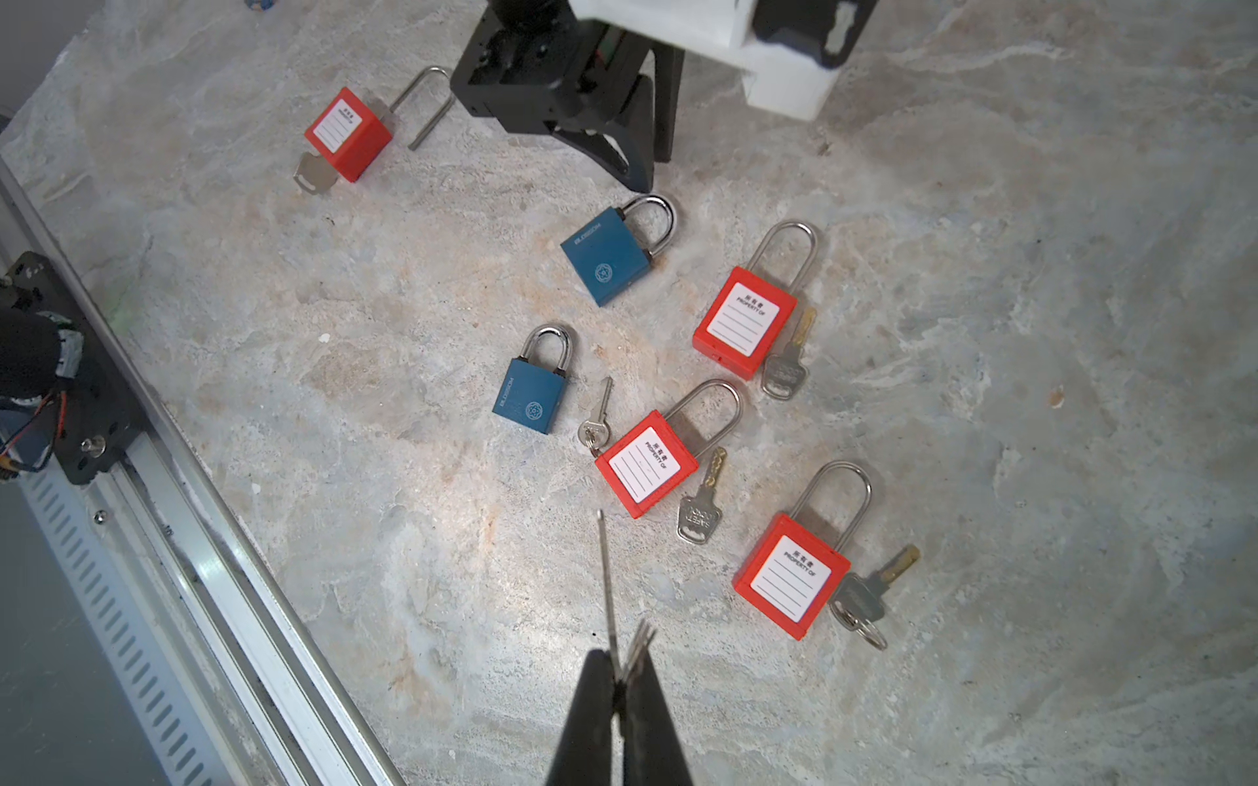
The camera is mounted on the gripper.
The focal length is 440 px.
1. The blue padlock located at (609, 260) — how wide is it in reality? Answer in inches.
roughly 1.8 in
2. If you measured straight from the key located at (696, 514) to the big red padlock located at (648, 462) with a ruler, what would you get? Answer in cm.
roughly 4.1 cm
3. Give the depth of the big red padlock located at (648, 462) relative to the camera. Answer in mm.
roughly 243 mm
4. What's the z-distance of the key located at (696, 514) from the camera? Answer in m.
roughly 0.253 m
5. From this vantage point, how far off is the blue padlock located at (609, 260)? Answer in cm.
roughly 26.6 cm
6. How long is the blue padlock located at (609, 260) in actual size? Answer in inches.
roughly 2.9 in
